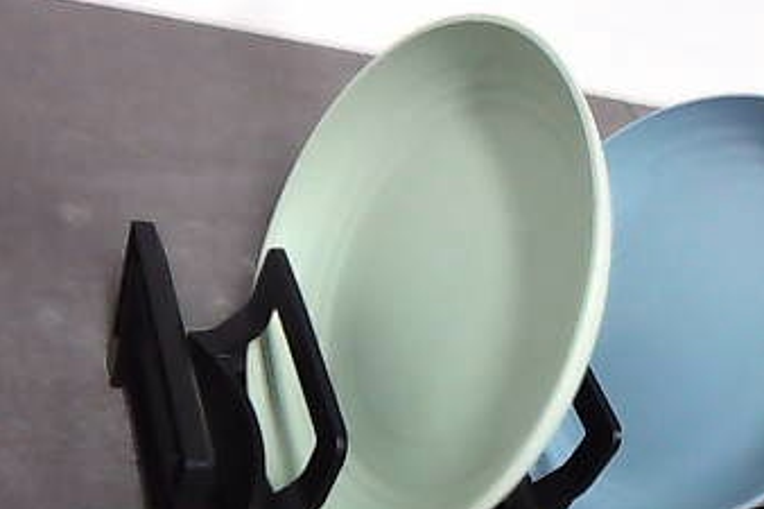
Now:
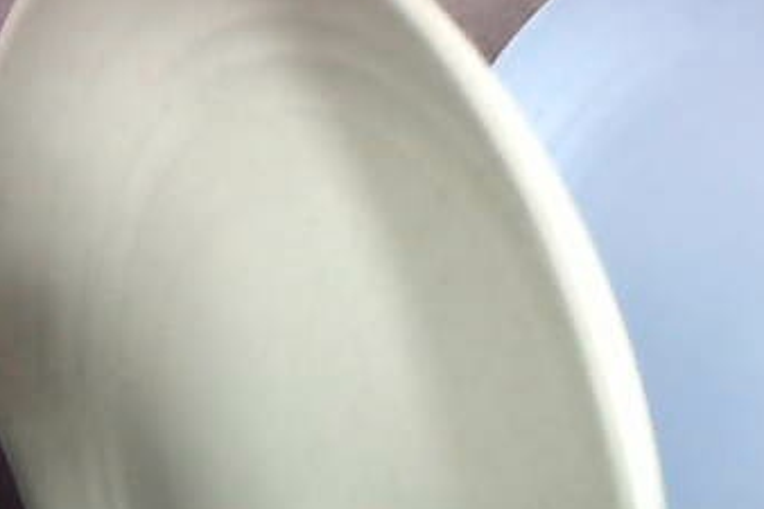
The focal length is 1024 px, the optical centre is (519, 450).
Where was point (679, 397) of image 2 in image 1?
[654, 373]
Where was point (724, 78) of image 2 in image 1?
[680, 204]
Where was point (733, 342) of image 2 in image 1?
[686, 337]
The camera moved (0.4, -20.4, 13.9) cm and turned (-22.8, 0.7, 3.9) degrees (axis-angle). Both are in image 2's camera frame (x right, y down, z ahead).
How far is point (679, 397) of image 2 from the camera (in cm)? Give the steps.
Match in image 1: (654, 373)
Lens distortion: small
Without the rotation = (654, 373) rotated by (22.8, -0.7, -3.9) degrees = (635, -84)
Disparity in y = -84 - 397 = -481 px
Pixels from centre = -84 - 450 = -534 px
Depth = (focal length * move down - pixels from centre * move ahead) / disparity = (1024 * (-20.4) - (-534) * 13.9) / (-481) = (-20889.6 - (-7422.6)) / (-481) = -13467 / (-481) = 28.0 cm
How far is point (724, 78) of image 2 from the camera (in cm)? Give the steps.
Match in image 1: (680, 204)
Lens distortion: small
Without the rotation = (680, 204) rotated by (22.8, -0.7, -3.9) degrees = (663, -314)
Disparity in y = -314 - 78 = -392 px
Pixels from centre = -314 - 450 = -764 px
Depth = (focal length * move down - pixels from centre * move ahead) / disparity = (1024 * (-20.4) - (-764) * 13.9) / (-392) = (-20889.6 - (-10619.6)) / (-392) = -10270 / (-392) = 26.2 cm
